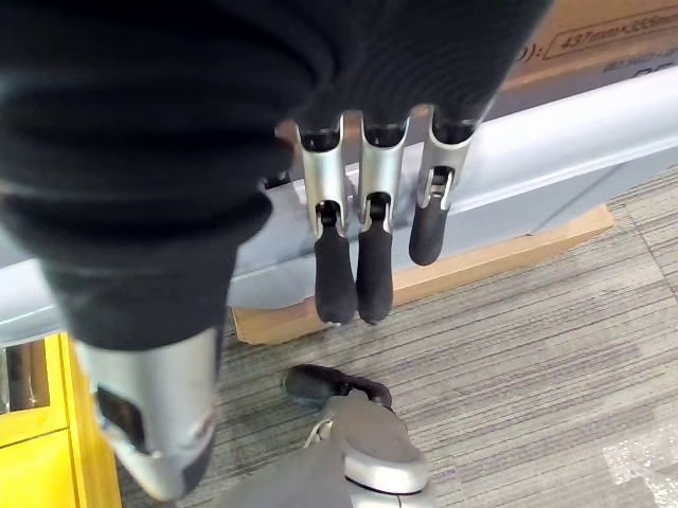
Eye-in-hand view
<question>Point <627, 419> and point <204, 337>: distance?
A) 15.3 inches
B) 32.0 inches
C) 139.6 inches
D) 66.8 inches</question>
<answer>B)</answer>
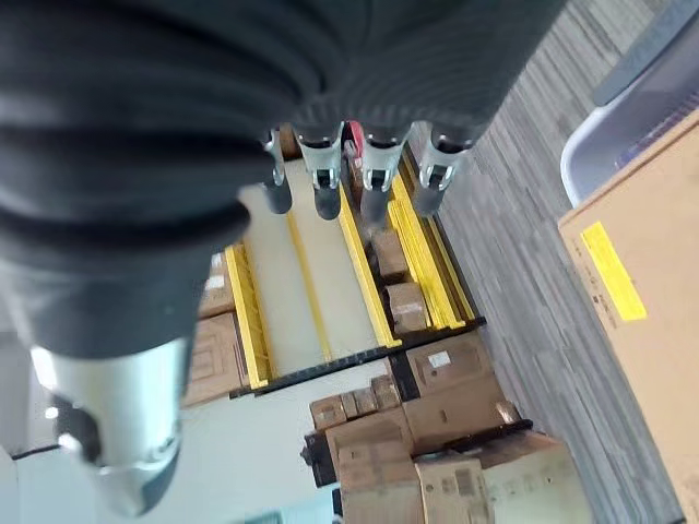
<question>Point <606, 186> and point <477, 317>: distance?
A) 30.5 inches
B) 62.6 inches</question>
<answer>B)</answer>
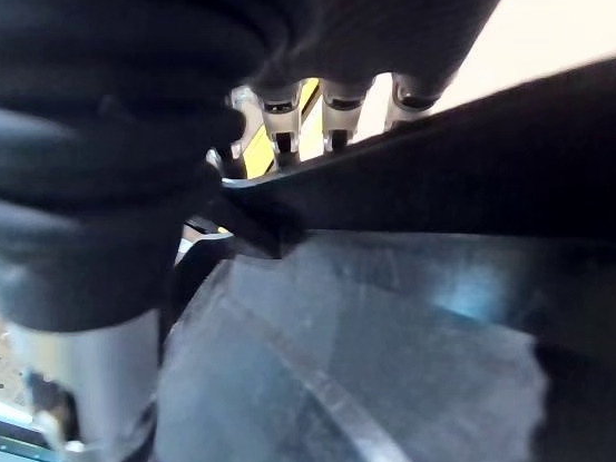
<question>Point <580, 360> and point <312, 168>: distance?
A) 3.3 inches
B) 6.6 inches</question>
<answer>A)</answer>
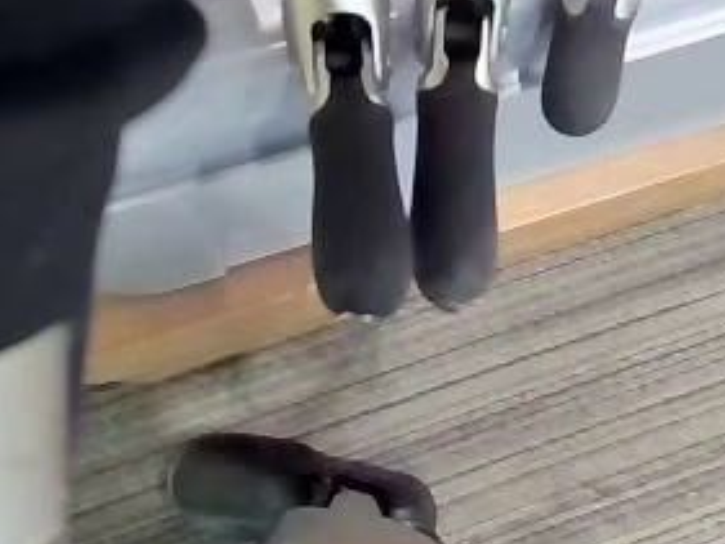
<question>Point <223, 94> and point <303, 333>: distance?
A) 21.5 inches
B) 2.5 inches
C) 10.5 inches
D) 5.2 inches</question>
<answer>A)</answer>
